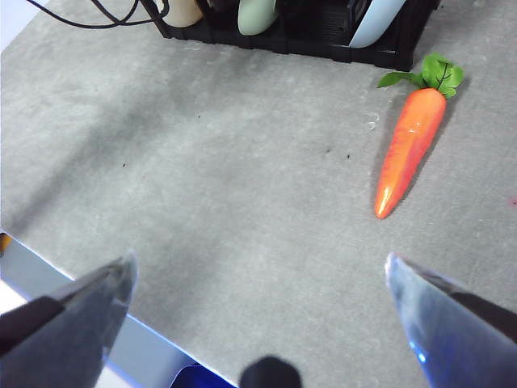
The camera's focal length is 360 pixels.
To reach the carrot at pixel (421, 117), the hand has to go right.
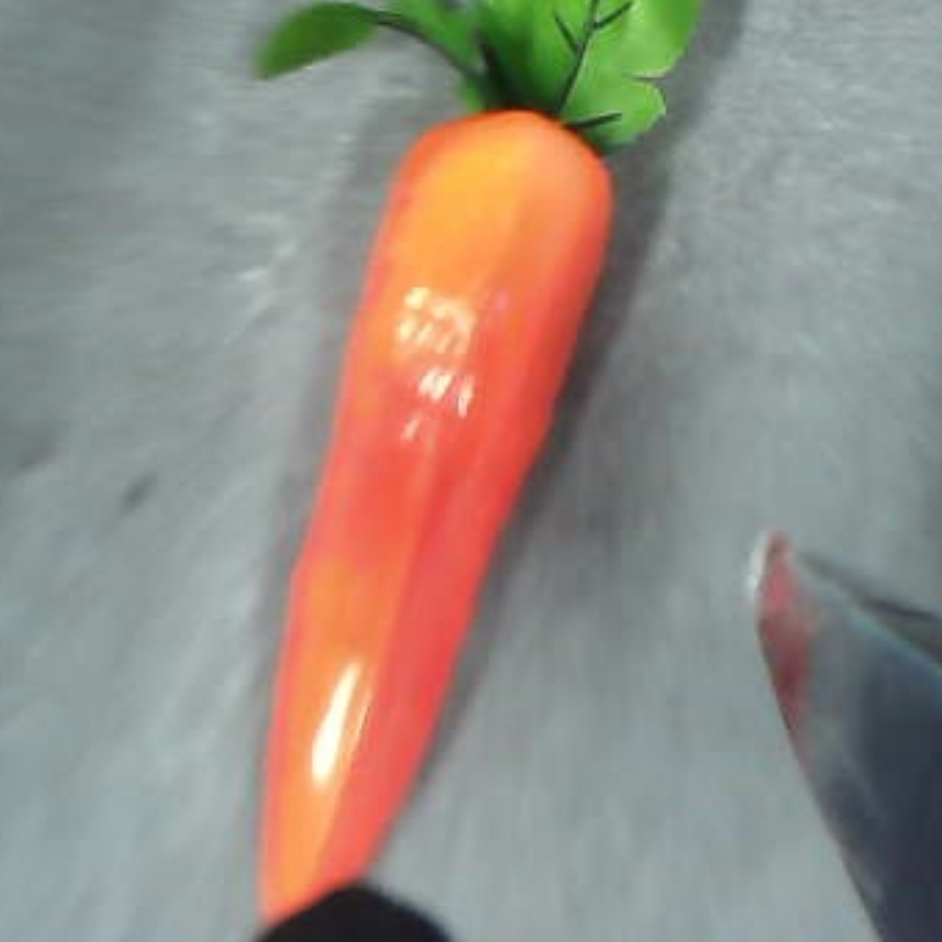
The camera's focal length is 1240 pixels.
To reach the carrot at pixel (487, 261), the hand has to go right.
